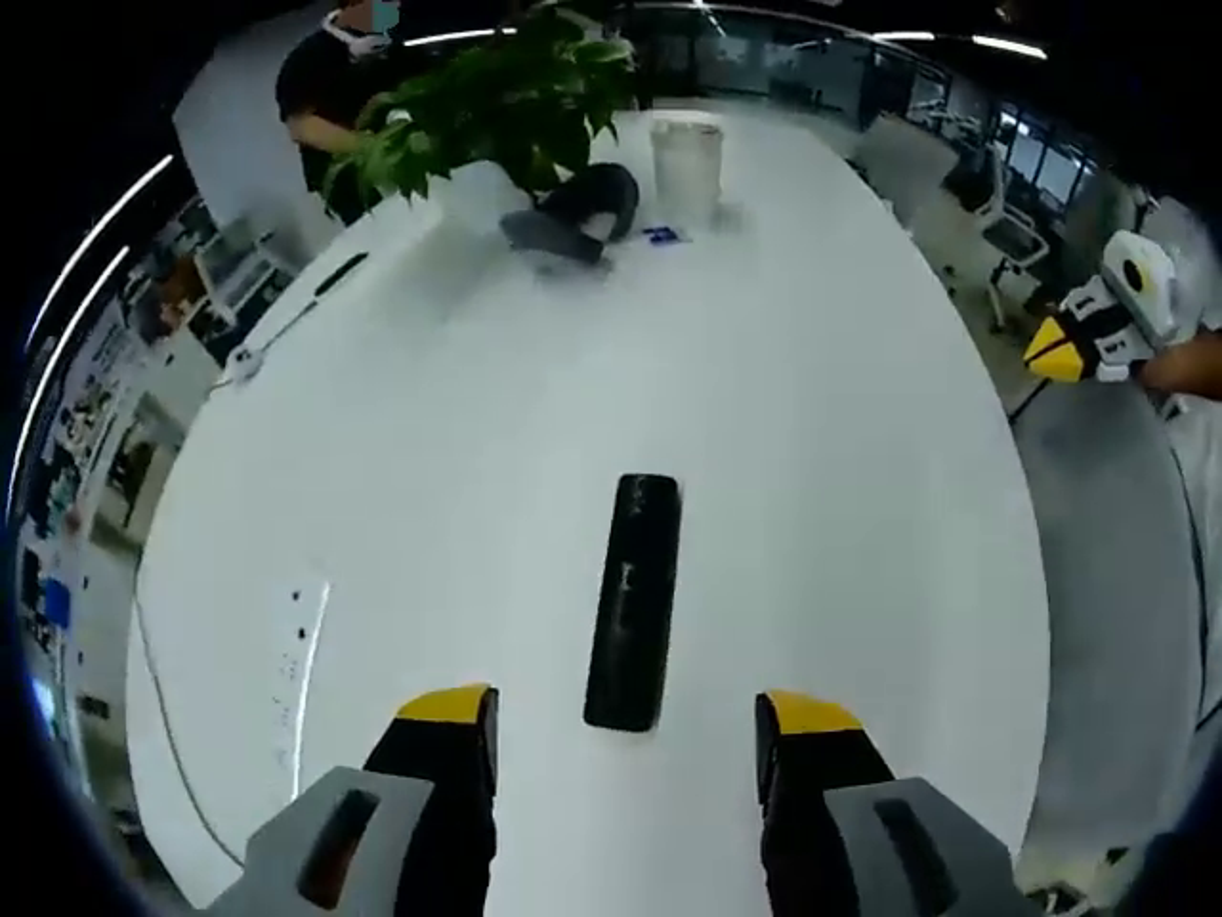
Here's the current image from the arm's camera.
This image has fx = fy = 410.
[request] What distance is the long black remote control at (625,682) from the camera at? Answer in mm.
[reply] 202 mm
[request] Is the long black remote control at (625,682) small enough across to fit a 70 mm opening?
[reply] Yes
